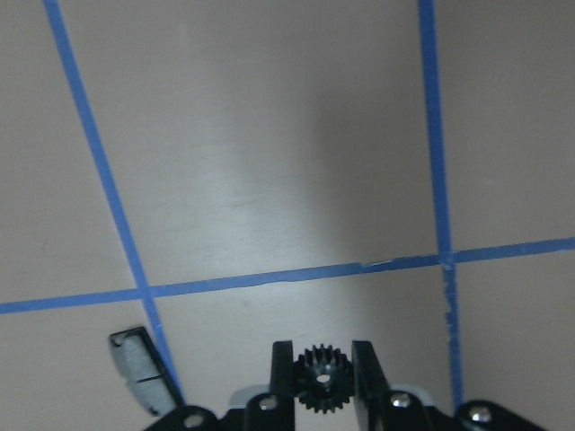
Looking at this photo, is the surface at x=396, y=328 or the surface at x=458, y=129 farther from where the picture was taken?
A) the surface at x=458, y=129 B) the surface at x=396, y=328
B
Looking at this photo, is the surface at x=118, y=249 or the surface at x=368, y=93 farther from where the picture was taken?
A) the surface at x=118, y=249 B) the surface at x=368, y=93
A
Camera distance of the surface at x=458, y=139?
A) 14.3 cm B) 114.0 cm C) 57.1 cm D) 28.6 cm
D
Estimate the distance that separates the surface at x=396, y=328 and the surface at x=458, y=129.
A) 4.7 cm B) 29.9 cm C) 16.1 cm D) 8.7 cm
C
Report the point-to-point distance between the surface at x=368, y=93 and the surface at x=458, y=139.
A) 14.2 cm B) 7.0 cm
B
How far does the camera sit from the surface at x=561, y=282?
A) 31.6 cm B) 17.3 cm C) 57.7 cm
A
